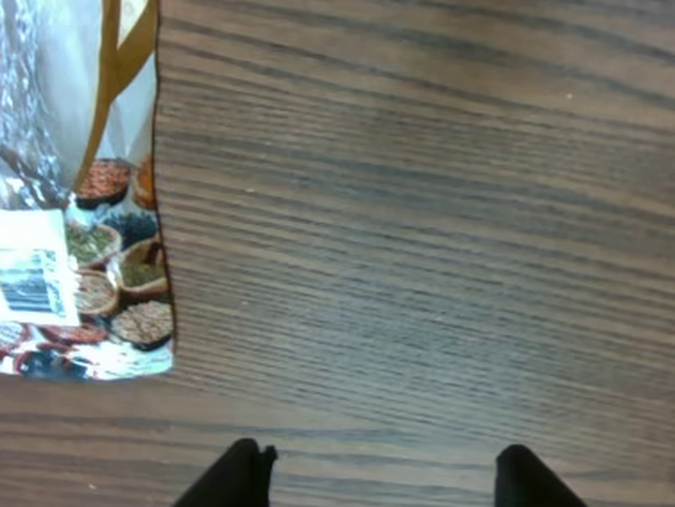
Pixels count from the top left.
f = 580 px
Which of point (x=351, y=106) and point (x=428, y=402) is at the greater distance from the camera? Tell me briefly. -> Probably point (x=428, y=402).
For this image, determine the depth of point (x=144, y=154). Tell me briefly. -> I'd estimate 17 cm.
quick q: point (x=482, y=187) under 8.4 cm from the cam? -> No
